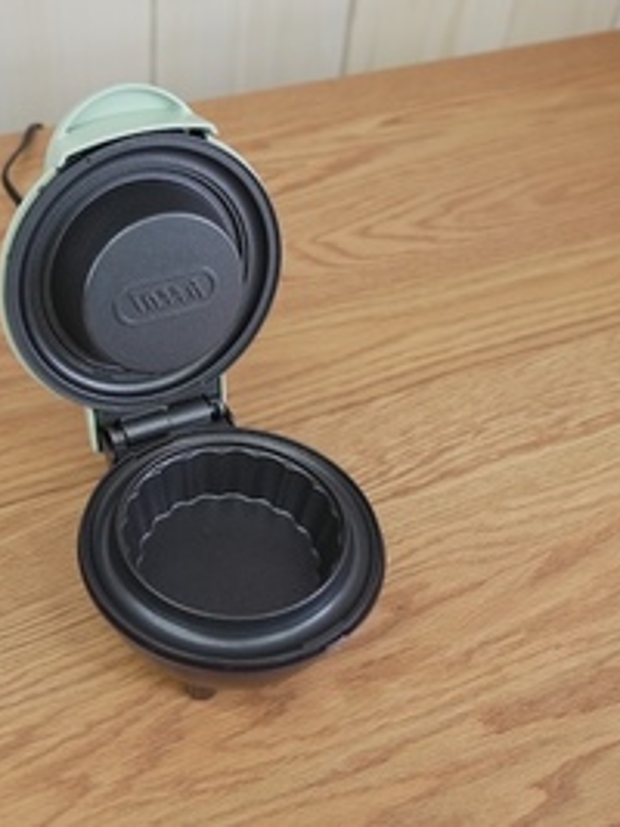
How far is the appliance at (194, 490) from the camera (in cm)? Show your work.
Opposite edges: (87, 98), (278, 670)
Physical span ≈ 25.9 cm
Span in pixels = sqrt((278 - 87)^2 + (670 - 98)^2) = 603 px
Focal length ≈ 1030 px
Distance = focal length * physical span / span in pixels = 1030 * 25.9 / 603 = 44.2 cm
